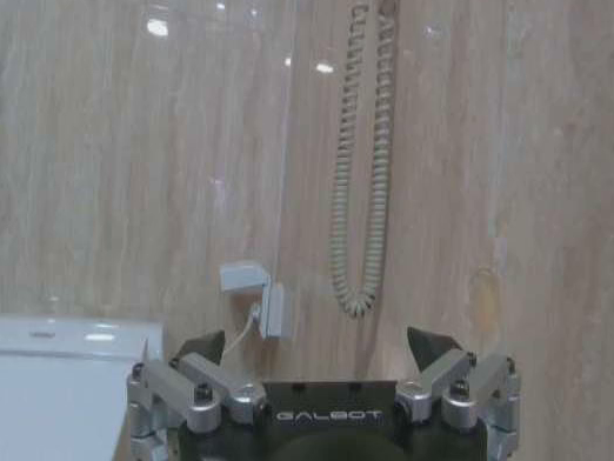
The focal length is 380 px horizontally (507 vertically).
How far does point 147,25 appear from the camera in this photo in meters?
1.000

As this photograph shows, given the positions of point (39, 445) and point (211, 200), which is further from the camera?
point (211, 200)

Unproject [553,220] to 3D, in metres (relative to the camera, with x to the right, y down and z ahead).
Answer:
(0.136, -0.004, 0.209)

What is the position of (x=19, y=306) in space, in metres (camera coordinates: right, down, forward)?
(-0.700, 0.138, 0.912)

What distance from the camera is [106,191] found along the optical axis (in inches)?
37.74

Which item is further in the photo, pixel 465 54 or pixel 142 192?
pixel 142 192

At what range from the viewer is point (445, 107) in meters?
0.322

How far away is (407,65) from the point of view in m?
0.390

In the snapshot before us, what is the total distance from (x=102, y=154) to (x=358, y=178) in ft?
2.473

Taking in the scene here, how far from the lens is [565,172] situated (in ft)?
0.666

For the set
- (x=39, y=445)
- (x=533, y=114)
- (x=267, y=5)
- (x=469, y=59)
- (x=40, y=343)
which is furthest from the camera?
(x=267, y=5)

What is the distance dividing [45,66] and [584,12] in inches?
43.97

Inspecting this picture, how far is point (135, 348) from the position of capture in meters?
0.722

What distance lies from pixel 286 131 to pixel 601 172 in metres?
0.933

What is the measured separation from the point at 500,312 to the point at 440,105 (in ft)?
0.483

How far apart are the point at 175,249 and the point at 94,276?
20.3 centimetres

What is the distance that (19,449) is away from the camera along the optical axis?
0.568m

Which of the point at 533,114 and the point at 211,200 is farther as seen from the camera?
the point at 211,200

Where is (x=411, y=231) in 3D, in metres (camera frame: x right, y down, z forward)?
(0.101, 0.000, 0.368)

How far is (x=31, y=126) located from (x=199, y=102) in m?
0.410

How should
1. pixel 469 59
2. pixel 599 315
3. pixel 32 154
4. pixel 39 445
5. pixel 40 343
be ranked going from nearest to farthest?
pixel 599 315, pixel 469 59, pixel 39 445, pixel 40 343, pixel 32 154

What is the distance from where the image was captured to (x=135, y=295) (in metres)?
0.972

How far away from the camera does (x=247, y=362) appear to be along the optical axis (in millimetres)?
1023
